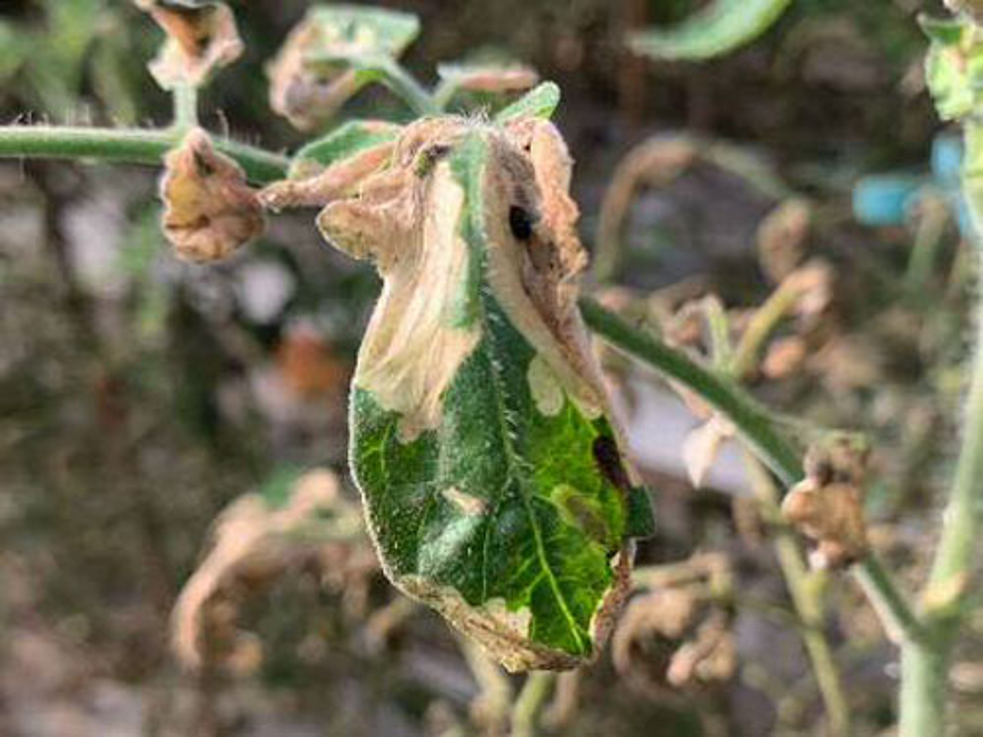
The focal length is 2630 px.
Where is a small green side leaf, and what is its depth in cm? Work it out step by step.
Position in the image: (343, 144)
Endpoints: (291, 164), (394, 124)
Apparent size = √((394 - 291)² + (164 - 124)²) = 110 px
Actual size ≈ 1.3 cm
Distance from the camera = focal length · actual size / apparent size = 2630 · 1.3 / 110 = 31.1 cm
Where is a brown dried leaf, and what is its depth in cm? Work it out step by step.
Position in the image: (207, 201)
Endpoints: (187, 134), (225, 256)
Apparent size = √((225 - 187)² + (256 - 134)²) = 128 px
Actual size ≈ 1.5 cm
Distance from the camera = focal length · actual size / apparent size = 2630 · 1.5 / 128 = 30.8 cm
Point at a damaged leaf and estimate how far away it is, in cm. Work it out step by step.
Position in the image: (484, 392)
Endpoints: (433, 120), (539, 667)
Apparent size = √((539 - 433)² + (667 - 120)²) = 557 px
Actual size ≈ 5.7 cm
Distance from the camera = focal length · actual size / apparent size = 2630 · 5.7 / 557 = 26.9 cm
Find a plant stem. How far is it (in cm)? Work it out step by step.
Position in the image: (765, 439)
Endpoints: (584, 297), (923, 631)
Apparent size = √((923 - 584)² + (631 - 297)²) = 476 px
Actual size ≈ 6.0 cm
Distance from the camera = focal length · actual size / apparent size = 2630 · 6.0 / 476 = 33.2 cm
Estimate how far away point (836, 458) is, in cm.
33.7
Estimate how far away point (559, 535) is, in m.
0.27
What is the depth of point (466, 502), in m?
0.27
